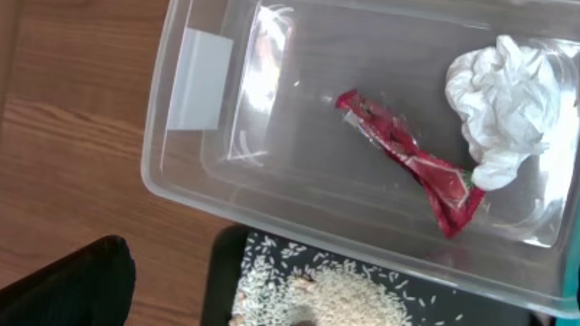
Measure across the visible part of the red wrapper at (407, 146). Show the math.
True span ≈ 12.2 cm
Endpoints: (365, 97), (469, 218)
Span in the image = √((469 − 365)² + (218 − 97)²) = 160 px
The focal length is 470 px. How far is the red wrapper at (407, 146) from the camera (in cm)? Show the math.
Depth = focal length × true span ÷ span in the image = 470 × 12.2 ÷ 160 = 35.8 cm
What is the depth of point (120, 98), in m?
0.49
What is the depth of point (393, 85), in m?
0.40
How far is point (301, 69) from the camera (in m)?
0.42
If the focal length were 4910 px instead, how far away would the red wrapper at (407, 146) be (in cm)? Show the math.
Depth = focal length × true span ÷ span in the image = 4910 × 12.2 ÷ 160 = 374.4 cm
